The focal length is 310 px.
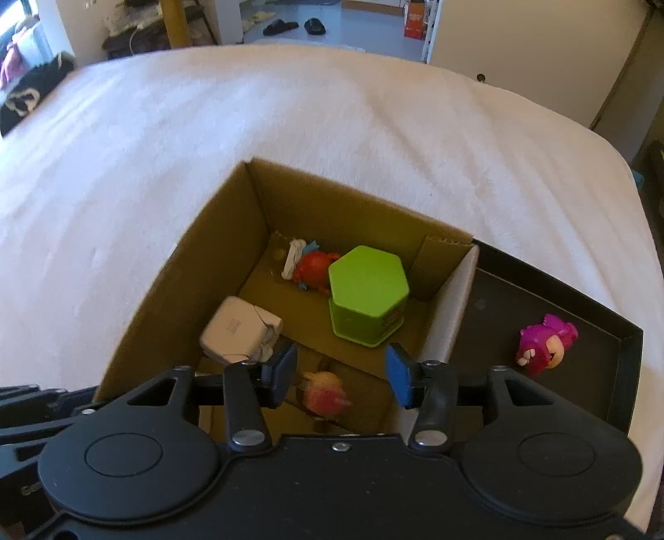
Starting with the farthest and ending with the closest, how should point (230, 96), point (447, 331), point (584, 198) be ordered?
point (230, 96) → point (584, 198) → point (447, 331)

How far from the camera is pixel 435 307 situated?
199 millimetres

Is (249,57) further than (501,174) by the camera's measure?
Yes

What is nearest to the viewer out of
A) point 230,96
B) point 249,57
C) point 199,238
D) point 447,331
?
point 447,331

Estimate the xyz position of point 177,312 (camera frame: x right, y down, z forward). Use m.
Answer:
(-0.100, 0.024, 0.170)

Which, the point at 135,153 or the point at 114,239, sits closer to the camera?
the point at 114,239

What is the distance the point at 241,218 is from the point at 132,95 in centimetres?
53.2

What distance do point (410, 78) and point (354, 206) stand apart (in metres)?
0.401

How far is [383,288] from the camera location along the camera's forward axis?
0.603 feet

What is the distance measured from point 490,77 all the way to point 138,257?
5.277ft

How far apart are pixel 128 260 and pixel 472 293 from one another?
13.14 inches

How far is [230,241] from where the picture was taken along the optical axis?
0.666 feet

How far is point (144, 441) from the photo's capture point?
0.048m

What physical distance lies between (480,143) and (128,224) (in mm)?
452

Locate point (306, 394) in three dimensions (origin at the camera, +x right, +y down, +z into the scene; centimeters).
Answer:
(-2.3, 7.9, 19.1)

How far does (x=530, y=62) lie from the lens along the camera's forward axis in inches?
38.81

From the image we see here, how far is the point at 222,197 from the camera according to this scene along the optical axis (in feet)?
0.579

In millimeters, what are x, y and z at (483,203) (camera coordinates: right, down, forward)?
(161, -80, 315)

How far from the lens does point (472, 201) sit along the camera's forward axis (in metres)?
0.316

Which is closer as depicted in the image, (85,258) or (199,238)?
(199,238)

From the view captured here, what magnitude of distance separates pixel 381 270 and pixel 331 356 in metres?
0.076

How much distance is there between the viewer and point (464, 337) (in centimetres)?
23.7

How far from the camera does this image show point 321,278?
0.224 m
